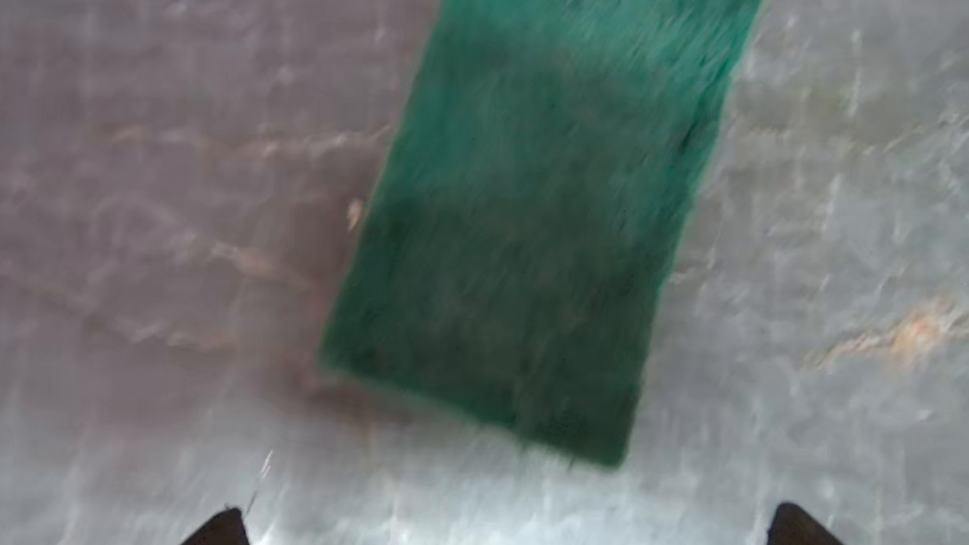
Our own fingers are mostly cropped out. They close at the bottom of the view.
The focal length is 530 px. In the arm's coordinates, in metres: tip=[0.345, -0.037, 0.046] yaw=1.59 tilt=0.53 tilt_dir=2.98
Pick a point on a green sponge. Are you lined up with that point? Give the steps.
Green sponge: at (561, 121)
Going straight down, the gripper lands at: (485, 464)
Error right in the image ~ 0.015 m
Error up in the image ~ 0.076 m
Image right, in the arm's axes = (cos(yaw), sin(yaw)) = (cos(1.59), sin(1.59)) = (-0.019, 1.000)
Image up, in the arm's axes = (-sin(yaw), cos(yaw)) = (-1.000, -0.019)
Move = error right * image right + error up * image up = 0.015 * (-0.019, 1.000) + 0.076 * (-1.000, -0.019) = (-0.076, 0.014) m
New position = tip + move = (0.345, -0.037) + (-0.076, 0.014) = (0.269, -0.023) m
Length of the move = sqrt((-0.076)**2 + 0.014**2) = 0.077 m
Lined up (within 0.02 m)? 0.077 >= 0.02, so no
